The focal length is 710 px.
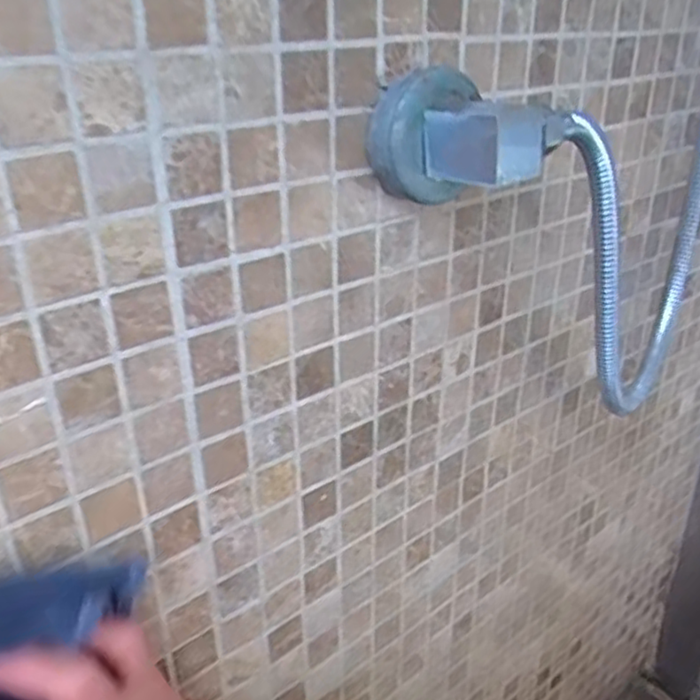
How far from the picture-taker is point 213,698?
0.394 metres

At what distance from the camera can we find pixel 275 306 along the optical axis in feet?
1.087

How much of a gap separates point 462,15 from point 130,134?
7.00 inches

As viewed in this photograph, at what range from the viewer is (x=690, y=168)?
0.524 metres

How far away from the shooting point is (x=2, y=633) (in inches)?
10.27

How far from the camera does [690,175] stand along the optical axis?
528mm

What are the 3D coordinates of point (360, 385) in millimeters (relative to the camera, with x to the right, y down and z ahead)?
(6, 20, 389)

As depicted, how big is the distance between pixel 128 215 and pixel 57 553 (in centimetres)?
14.4

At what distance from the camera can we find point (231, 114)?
0.283 metres

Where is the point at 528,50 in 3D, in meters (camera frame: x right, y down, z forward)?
(0.096, -0.162, 0.381)

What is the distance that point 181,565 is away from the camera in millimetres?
346

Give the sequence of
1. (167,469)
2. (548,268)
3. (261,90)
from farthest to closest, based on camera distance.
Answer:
(548,268) → (167,469) → (261,90)

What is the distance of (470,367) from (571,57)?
0.192m

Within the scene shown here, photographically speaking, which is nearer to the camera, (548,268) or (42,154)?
(42,154)

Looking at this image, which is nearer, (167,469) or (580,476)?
(167,469)

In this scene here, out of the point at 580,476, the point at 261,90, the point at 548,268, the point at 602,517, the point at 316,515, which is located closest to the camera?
the point at 261,90

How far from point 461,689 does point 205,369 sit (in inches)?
17.07

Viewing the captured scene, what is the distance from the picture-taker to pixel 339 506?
41.2 centimetres

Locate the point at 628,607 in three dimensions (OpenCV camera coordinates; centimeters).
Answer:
(32.9, 30.4, 83.5)

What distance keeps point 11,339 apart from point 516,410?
0.353 m

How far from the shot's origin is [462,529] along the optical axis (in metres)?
0.518

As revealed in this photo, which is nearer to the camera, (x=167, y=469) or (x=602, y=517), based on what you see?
(x=167, y=469)

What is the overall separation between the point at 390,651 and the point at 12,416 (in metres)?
0.345
